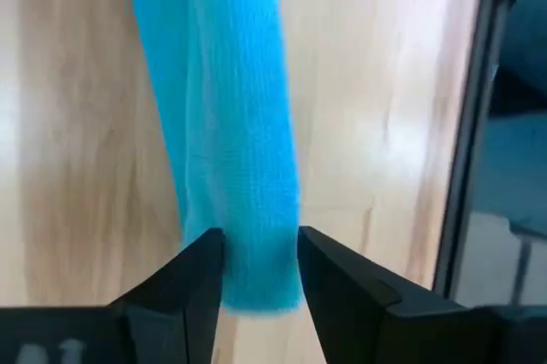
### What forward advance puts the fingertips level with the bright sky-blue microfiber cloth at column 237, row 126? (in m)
About 0.008 m along the axis.

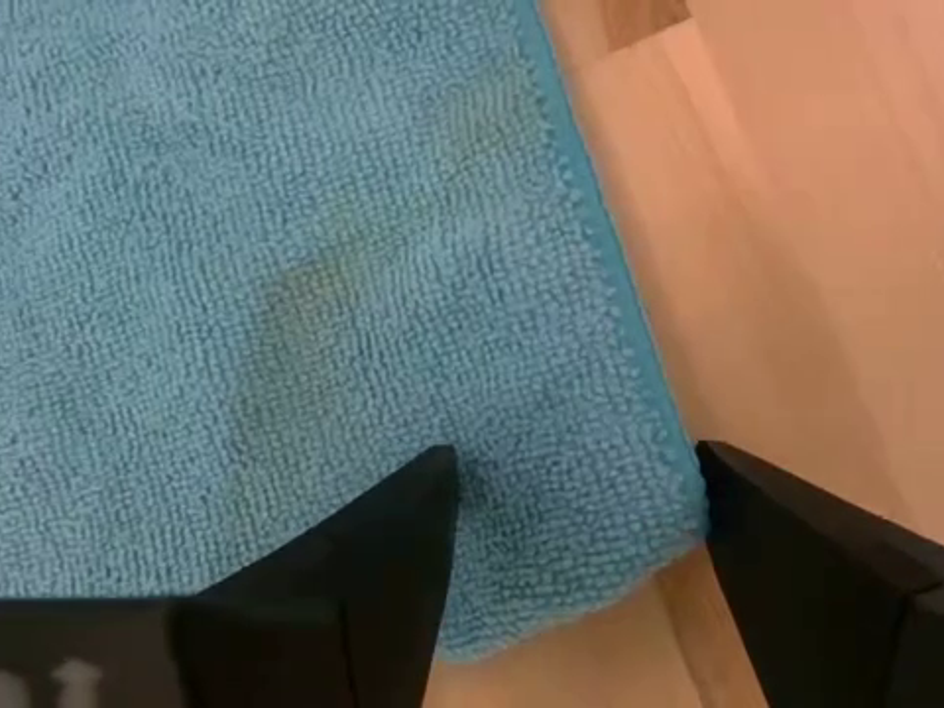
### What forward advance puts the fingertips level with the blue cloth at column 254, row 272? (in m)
About 0.027 m along the axis.

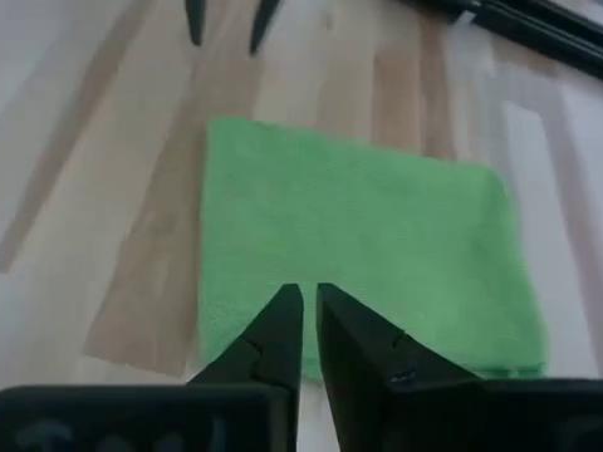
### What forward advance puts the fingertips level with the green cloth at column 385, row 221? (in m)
About 0.158 m along the axis.

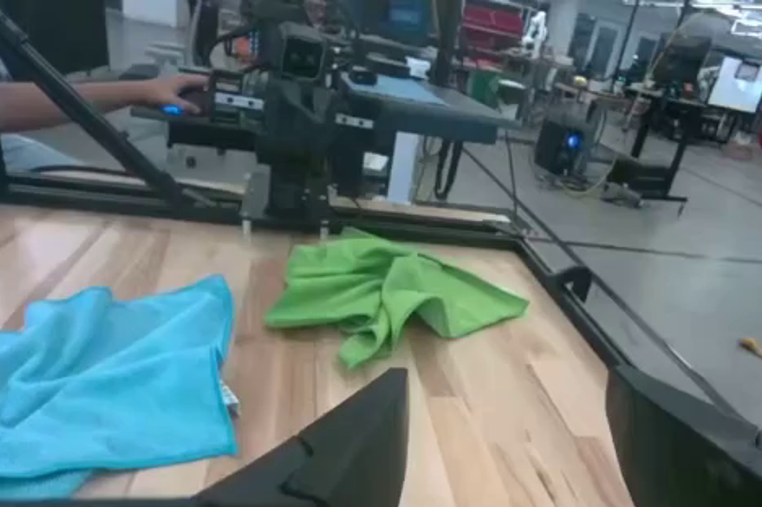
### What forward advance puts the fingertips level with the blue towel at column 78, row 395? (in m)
About 0.245 m along the axis.

